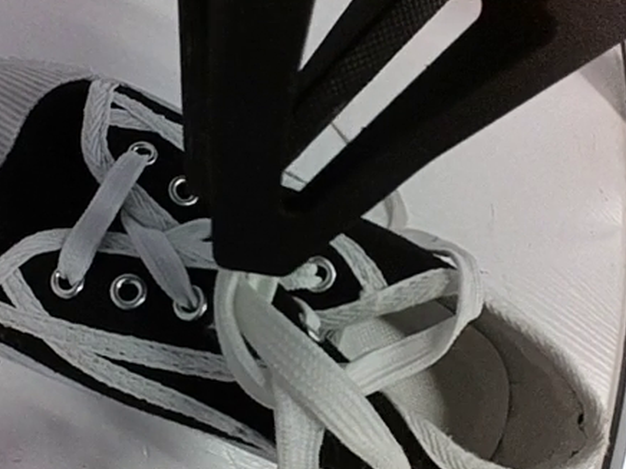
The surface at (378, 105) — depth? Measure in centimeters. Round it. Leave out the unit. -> 23
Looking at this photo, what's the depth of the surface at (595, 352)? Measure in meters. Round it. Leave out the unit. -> 0.27
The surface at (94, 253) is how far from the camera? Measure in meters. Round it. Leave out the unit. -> 0.11
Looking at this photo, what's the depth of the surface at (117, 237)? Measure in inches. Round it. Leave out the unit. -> 4
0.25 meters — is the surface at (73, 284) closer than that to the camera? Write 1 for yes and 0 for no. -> 1
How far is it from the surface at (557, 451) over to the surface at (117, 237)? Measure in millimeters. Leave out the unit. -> 141
